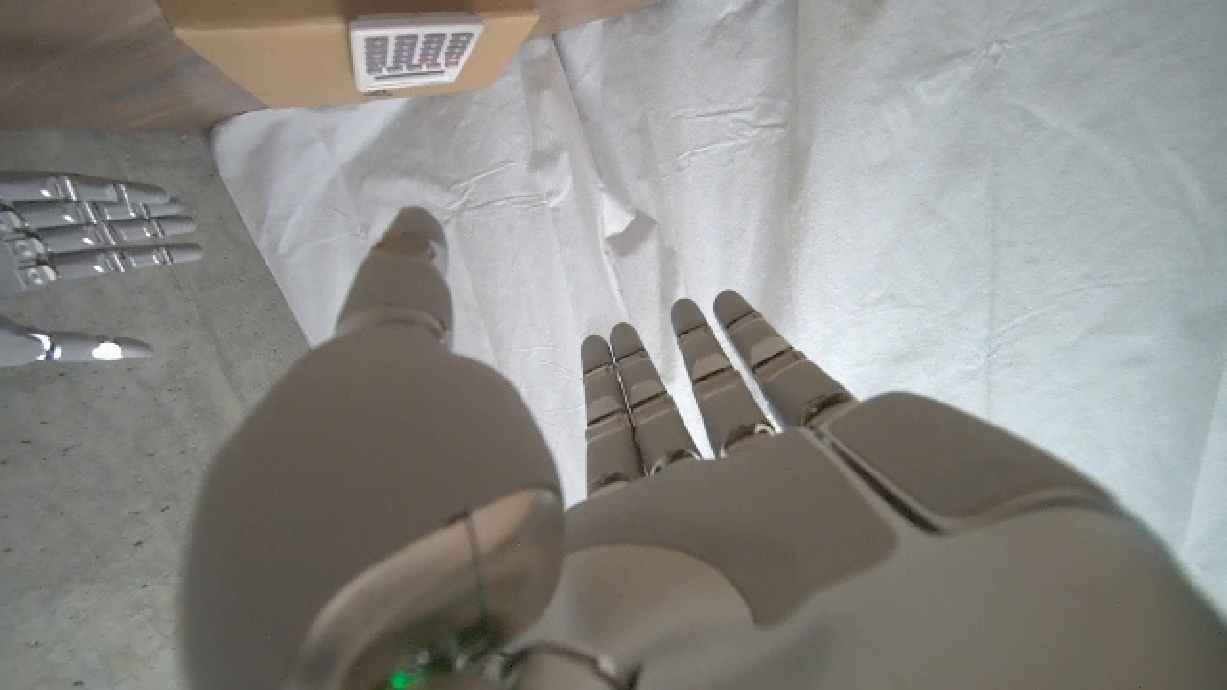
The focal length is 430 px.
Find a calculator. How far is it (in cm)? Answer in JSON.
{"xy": [411, 48], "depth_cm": 21.5}
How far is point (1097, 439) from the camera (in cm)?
55.2
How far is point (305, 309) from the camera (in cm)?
90.9
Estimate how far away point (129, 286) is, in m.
0.712
